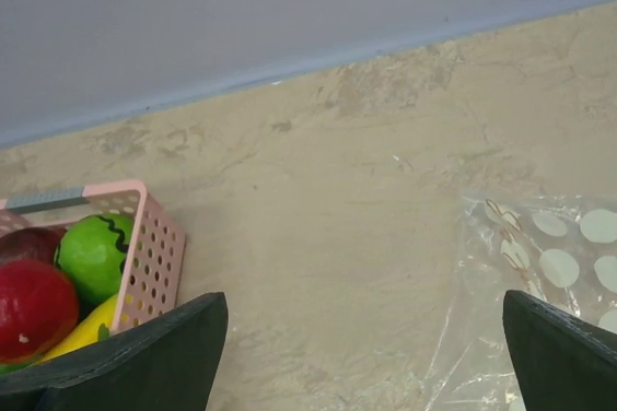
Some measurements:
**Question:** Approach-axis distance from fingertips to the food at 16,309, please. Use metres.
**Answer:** 0.102 metres

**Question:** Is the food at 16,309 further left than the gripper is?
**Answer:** yes

